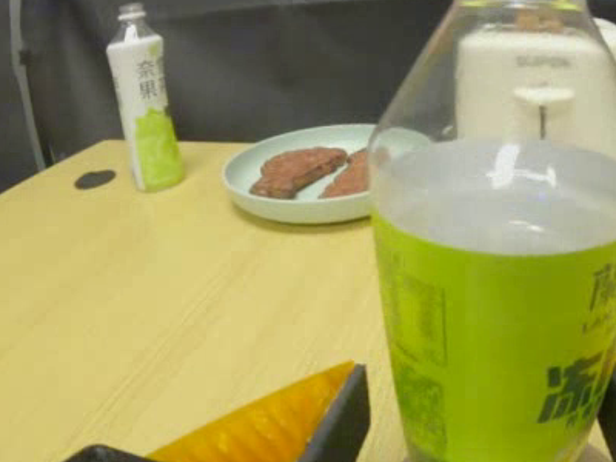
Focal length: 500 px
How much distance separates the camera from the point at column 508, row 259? 8.0 cm.
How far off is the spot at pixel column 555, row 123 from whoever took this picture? 7.8 cm.
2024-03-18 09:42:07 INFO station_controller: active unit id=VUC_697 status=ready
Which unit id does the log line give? The log line gives the unit id VUC_697.
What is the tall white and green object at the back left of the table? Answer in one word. Bottle
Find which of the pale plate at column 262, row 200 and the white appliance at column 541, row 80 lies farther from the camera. The pale plate.
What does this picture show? A wooden-looking table holds two bottles with green on them, a pale plate of brown food that looks like meat, and a white appliance, with an orange ridged object and dark gripper parts at the bottom edge.
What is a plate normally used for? A plate is normally used for holding or serving food.
